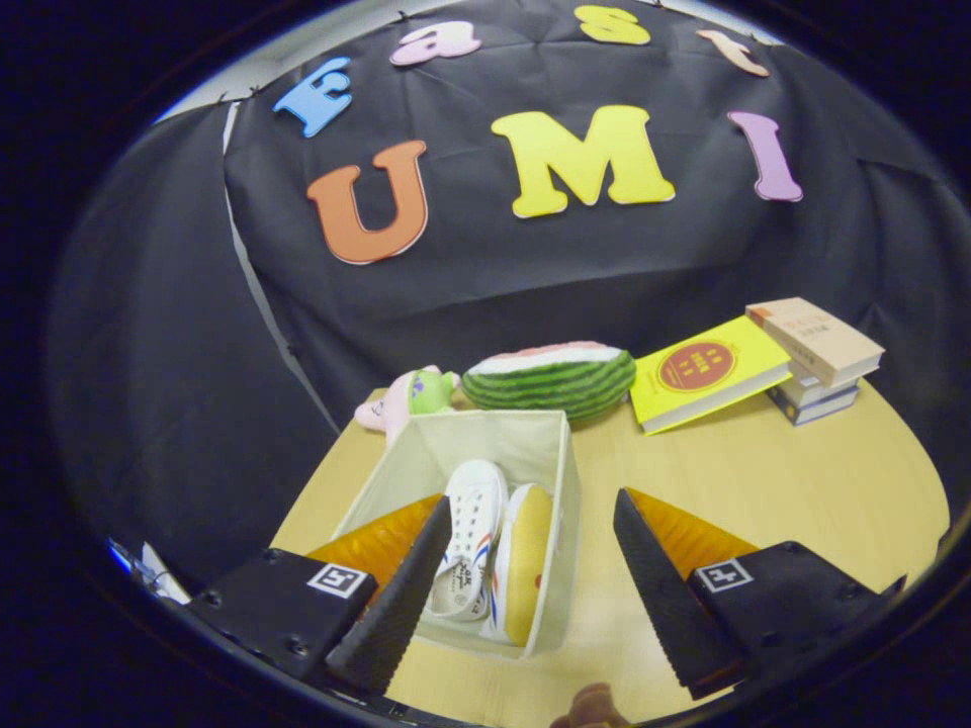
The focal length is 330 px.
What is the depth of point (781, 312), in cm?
53.4
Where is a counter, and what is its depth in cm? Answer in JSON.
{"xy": [781, 475], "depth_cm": 35.0}
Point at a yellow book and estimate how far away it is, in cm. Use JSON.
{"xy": [704, 372], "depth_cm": 48.6}
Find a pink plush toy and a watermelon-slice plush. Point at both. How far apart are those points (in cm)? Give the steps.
Pink plush toy: pixel (402, 399), depth ≈ 51.3 cm
Watermelon-slice plush: pixel (550, 379), depth ≈ 48.1 cm
Offset across the image ≈ 24.2 cm
Depth offset = 51.3 - 48.1 = 3.2 cm
Straight-line distance = sqrt(offset across the image^2 + depth offset^2) = sqrt(24.2^2 + 3.2^2) = 24.4 cm
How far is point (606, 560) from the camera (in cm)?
31.4
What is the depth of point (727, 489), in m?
0.360
